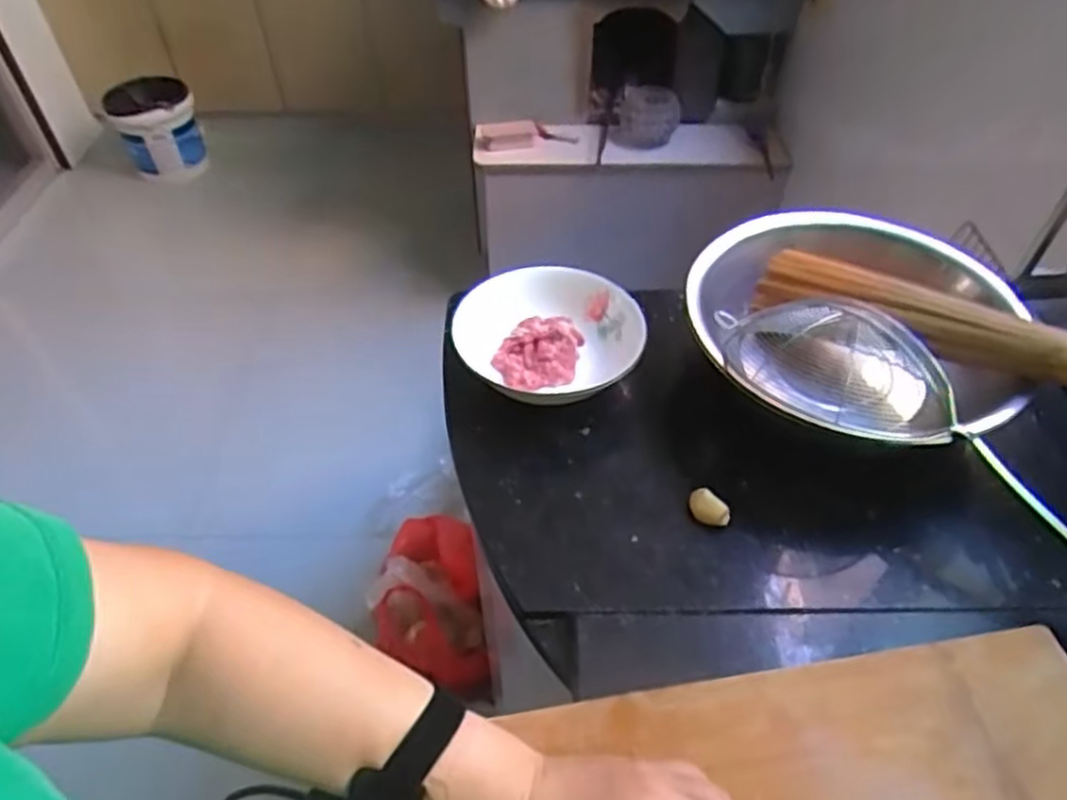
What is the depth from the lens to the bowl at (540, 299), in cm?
67.7
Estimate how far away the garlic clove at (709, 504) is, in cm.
56.9
